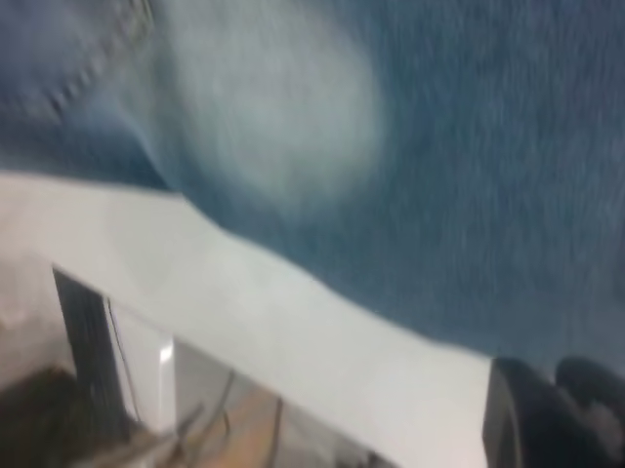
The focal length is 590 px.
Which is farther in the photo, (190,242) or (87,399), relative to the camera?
(87,399)

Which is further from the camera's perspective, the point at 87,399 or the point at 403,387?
the point at 87,399

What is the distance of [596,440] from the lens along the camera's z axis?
111mm

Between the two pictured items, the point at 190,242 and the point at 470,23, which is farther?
the point at 190,242

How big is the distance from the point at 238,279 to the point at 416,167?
128 mm

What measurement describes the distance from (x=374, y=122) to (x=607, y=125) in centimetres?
8.3

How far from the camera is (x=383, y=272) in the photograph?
25.2 centimetres

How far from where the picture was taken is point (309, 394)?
31.1 cm

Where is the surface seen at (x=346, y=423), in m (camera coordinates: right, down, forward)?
(0.019, 0.093, 0.301)

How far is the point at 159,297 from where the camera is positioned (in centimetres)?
37.1

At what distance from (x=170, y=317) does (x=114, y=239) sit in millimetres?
62

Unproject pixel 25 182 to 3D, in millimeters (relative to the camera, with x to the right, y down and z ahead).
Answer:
(-201, -41, 429)

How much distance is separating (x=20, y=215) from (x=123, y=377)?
858 millimetres

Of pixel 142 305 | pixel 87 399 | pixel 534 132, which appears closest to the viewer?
pixel 534 132

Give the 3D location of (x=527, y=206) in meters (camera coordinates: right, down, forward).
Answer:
(0.076, -0.012, 0.208)

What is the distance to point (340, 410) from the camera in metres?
0.301

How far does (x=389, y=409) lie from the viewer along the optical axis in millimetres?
279

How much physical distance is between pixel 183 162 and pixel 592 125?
7.45 inches

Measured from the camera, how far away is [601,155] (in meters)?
0.190

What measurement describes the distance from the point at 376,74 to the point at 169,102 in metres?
0.113

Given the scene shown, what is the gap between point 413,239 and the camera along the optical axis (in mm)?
238

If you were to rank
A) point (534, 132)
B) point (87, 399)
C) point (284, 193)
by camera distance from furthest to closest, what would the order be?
1. point (87, 399)
2. point (284, 193)
3. point (534, 132)

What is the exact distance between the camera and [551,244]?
207 millimetres
